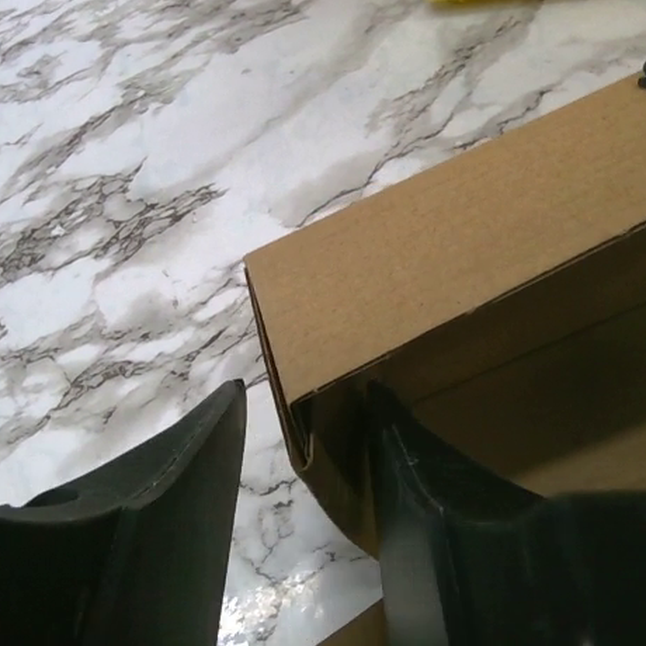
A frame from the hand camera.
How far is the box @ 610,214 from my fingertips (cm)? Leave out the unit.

8.7

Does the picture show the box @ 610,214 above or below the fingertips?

above

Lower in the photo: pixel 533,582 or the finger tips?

pixel 533,582

